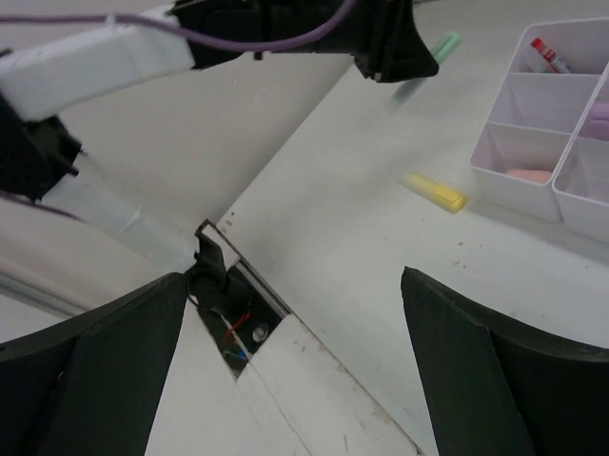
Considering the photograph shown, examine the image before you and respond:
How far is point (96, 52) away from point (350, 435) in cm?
46.4

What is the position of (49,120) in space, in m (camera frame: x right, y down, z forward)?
(-0.277, -0.119, 0.400)

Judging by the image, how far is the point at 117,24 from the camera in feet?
1.13

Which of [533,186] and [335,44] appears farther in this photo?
[335,44]

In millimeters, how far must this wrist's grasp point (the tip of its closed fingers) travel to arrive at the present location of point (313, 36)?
313

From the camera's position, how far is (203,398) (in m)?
0.57

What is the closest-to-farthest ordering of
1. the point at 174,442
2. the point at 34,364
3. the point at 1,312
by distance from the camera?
the point at 34,364 → the point at 174,442 → the point at 1,312

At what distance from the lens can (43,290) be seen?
0.72 meters

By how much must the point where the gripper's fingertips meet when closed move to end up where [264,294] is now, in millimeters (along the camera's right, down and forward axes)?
(-64, 87, 472)

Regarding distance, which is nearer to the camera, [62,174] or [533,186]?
[533,186]

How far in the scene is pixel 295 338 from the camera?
0.53 metres

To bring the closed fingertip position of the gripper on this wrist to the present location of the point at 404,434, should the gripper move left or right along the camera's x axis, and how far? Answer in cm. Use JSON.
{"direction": "right", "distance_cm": 10.4}

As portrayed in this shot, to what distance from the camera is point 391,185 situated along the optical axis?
0.58 meters

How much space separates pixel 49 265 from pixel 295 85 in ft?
2.17

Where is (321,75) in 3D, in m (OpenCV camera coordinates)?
(0.036, -0.376, 0.906)

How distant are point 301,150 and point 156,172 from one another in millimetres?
313

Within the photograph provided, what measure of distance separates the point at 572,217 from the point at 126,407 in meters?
0.41

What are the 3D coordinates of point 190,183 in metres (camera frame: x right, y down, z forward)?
(-0.260, -0.106, 0.846)

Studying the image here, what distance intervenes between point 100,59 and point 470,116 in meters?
0.49

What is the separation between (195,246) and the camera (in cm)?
53.5

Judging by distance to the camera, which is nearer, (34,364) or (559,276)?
(34,364)

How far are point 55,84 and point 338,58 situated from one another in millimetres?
704

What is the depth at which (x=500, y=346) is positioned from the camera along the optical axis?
0.246 feet

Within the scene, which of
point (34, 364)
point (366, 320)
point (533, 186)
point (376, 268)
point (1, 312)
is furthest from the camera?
point (1, 312)

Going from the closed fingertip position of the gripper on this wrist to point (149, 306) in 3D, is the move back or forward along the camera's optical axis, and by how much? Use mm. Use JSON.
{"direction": "back", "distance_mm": 35}

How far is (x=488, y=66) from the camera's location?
1.967ft

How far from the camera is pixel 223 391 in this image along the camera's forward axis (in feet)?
1.83
